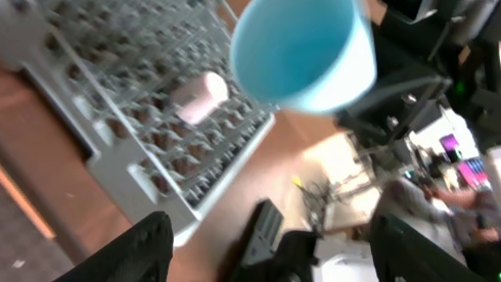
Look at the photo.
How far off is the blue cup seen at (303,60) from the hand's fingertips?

14.3 centimeters.

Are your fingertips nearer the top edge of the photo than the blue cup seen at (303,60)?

No.

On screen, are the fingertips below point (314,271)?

No.

